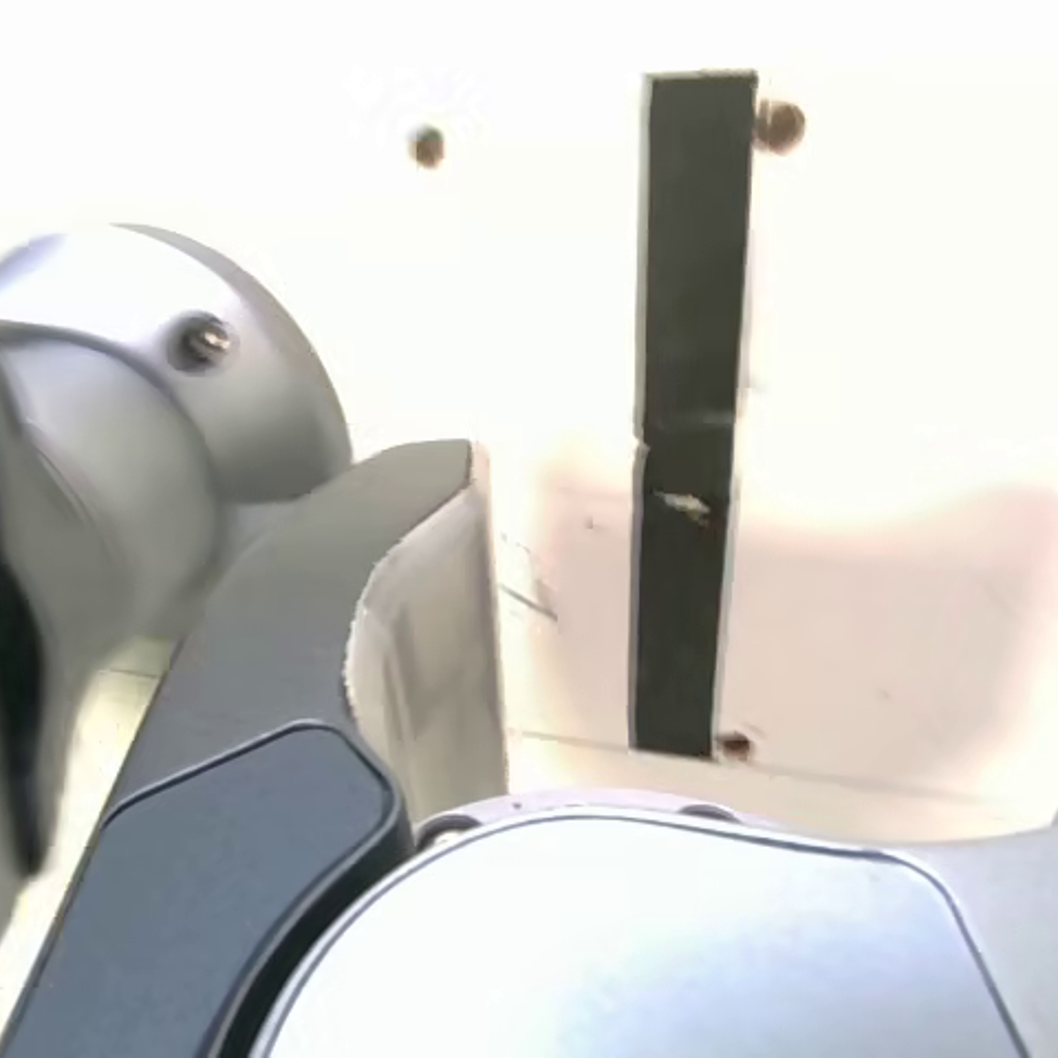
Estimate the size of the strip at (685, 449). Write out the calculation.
True size: about 14.9 cm
Endpoints: (673, 753), (701, 73)
Size in pixels = sqrt((701 - 673)^2 + (753 - 73)^2) = 681 px
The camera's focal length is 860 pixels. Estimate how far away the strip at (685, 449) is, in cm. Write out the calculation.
Distance from the camera = focal length * true size / size in pixels = 860 * 14.9 / 681 = 18.8 cm
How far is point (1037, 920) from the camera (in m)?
0.054
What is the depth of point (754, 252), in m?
0.157
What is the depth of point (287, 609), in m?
0.087
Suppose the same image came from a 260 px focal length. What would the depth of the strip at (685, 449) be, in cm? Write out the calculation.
Distance from the camera = focal length * true size / size in pixels = 260 * 14.9 / 681 = 5.7 cm
